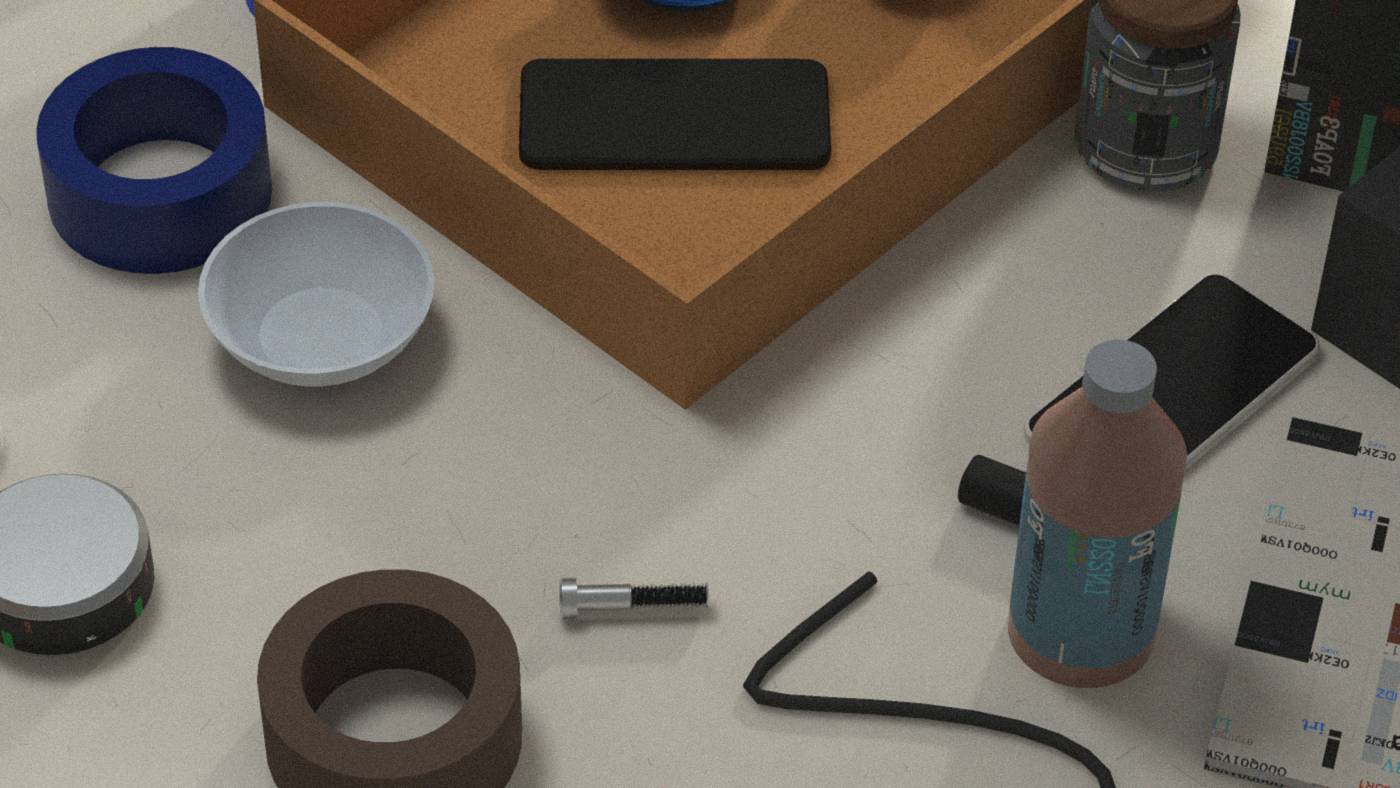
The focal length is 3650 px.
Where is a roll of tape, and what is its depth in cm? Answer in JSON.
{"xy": [144, 112], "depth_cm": 185.4}
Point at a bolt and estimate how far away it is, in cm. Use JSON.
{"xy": [625, 596], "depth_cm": 166.0}
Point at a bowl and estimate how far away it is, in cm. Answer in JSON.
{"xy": [316, 292], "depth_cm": 179.6}
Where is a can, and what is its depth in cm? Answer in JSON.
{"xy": [70, 564], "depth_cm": 164.1}
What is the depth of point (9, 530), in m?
1.653
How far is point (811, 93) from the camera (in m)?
1.884
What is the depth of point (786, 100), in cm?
188.0
